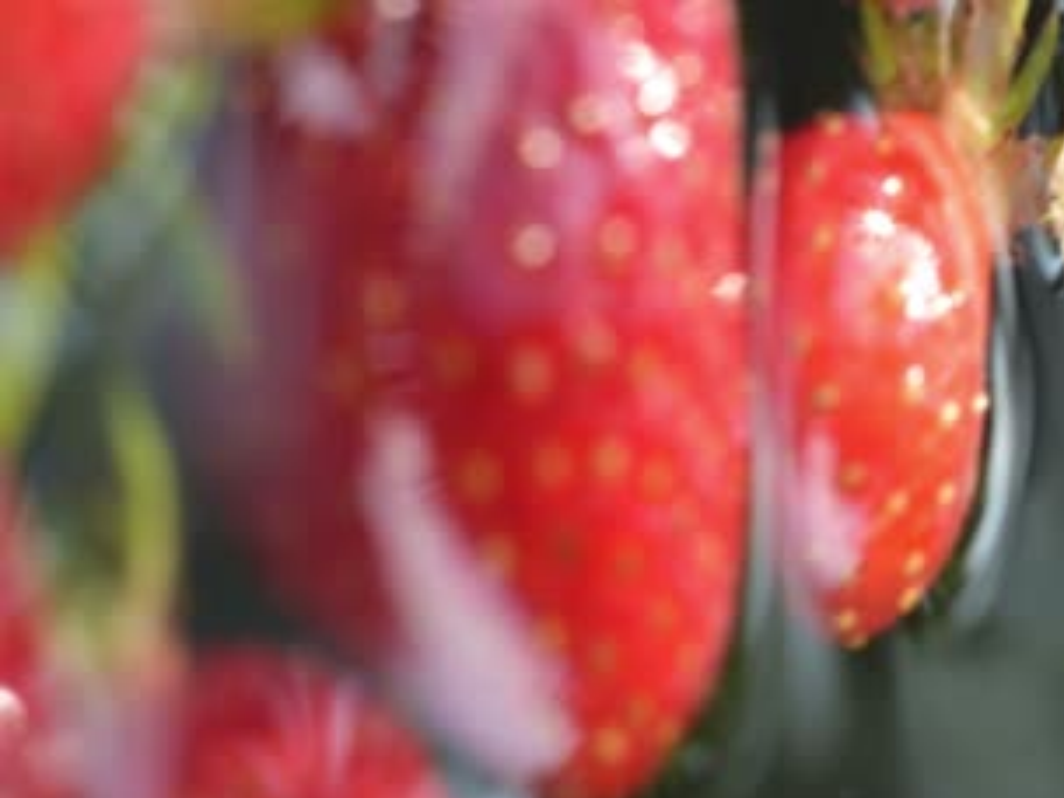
How far from the camera would you say the red fruit flesh near <880, 358> is? Give it in cm. Return JSON. Answer: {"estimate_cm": 20.5}
What distance is the surface at <327, 495> from the camera at? Give it in cm. Return JSON. Answer: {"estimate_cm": 18.0}
Let me know the depth of the surface at <281, 376>. Give it in cm. Return JSON. Answer: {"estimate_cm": 17.8}
The surface at <719, 313> — depth? Give it in cm. Return JSON. Answer: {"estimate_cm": 19.4}
At what distance from the camera does the surface at <292, 68> appear? Give it in cm. Return JSON. Answer: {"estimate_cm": 17.8}
How far from the red fruit flesh near <880, 358> is the surface at <292, 68>? Give it in cm. Return JSON. Answer: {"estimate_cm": 4.0}
